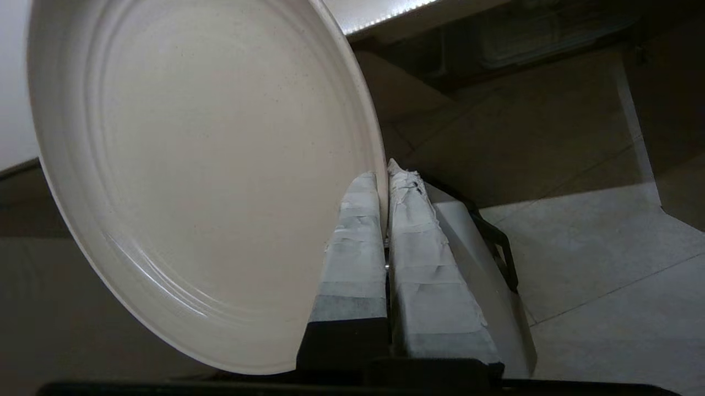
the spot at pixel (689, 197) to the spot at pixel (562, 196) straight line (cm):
30
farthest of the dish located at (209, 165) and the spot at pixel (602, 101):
spot at pixel (602, 101)
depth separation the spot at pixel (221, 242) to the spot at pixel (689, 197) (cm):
55
